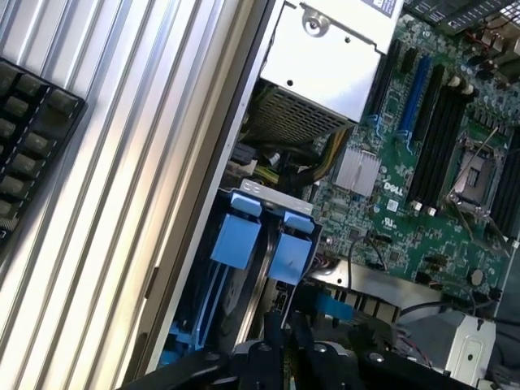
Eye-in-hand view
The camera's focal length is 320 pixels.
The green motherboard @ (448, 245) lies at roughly 38 centimeters from the camera.
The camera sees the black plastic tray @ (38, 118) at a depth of 26 centimeters.
